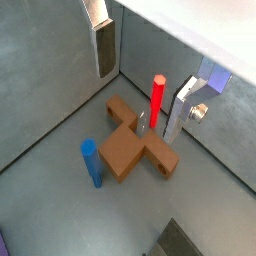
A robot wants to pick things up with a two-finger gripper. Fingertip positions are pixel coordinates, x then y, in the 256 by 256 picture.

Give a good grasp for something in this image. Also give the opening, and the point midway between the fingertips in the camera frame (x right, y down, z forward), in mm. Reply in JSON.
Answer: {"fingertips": [[78, 167], [105, 154]], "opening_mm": 43, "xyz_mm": [-51, 37, 244]}

